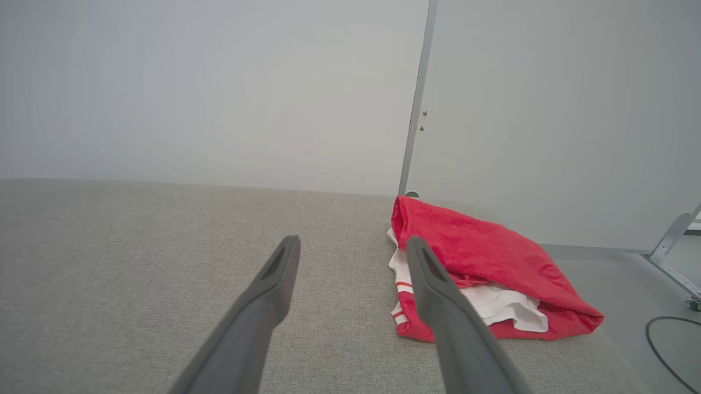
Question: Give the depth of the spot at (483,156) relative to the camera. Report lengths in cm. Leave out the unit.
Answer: 80.1

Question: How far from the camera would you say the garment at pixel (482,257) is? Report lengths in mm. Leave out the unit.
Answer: 299

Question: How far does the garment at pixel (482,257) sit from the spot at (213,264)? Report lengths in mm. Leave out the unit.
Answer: 302

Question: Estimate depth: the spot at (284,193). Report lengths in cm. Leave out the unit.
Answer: 47.7

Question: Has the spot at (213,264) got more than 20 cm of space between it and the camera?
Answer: yes

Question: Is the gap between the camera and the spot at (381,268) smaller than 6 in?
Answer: no

